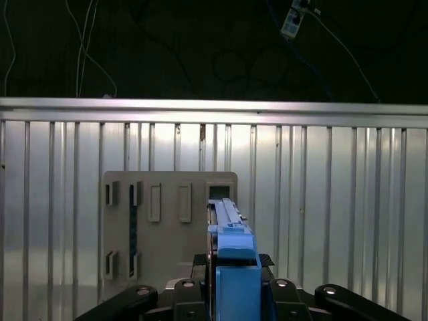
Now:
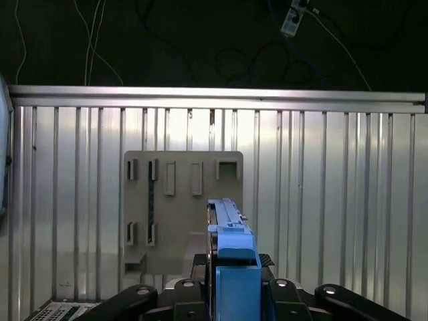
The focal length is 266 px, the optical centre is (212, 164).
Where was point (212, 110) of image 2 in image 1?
[203, 124]
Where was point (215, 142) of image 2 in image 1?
[205, 162]
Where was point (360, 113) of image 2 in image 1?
[369, 128]
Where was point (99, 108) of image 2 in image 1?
[76, 122]
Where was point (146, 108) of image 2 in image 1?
[128, 123]
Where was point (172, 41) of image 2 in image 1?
[168, 43]
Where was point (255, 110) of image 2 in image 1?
[252, 125]
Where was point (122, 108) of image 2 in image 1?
[101, 122]
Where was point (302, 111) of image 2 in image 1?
[304, 126]
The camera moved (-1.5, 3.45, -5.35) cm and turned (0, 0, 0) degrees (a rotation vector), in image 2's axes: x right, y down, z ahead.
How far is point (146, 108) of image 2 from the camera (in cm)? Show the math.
Match in image 1: (128, 123)
Lens distortion: small
Without the rotation = (128, 123) rotated by (0, 0, 0) degrees = (128, 123)
Shift in x = 128 - 146 = -18 px
Pixels from centre = 128 - 212 = -84 px
Depth = (focal length · move right - pixels from centre · move ahead) / shift = (266 · (-1.5) - (-84) · (-5.35)) / (-18) = (-399 - 449.4) / (-18) = -848.4 / (-18) = 47.1 cm
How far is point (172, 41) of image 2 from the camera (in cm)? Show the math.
Match in image 1: (168, 43)
Lens distortion: small
Without the rotation = (168, 43) rotated by (0, 0, 0) degrees = (168, 43)
Shift in x = 168 - 172 = -4 px, too small to triangulate
Estimated depth ≈ 130.4 cm
